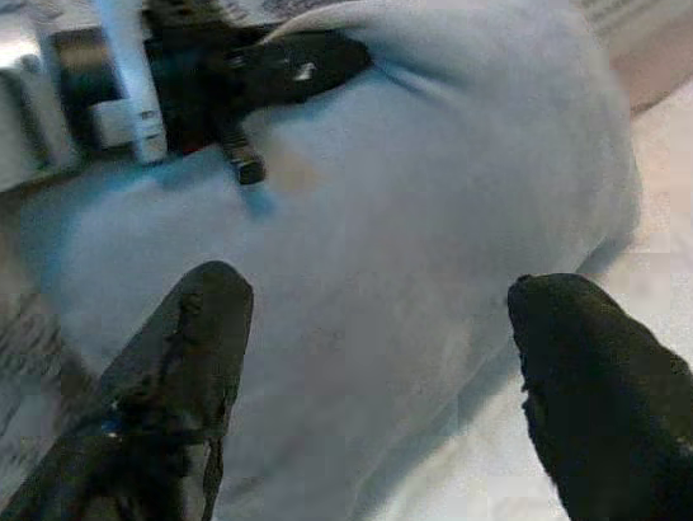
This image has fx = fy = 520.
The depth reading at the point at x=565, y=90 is 0.306 m.
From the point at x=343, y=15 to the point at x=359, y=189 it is 0.083 m.
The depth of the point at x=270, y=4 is 0.348 m.
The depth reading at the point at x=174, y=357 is 0.069 m.
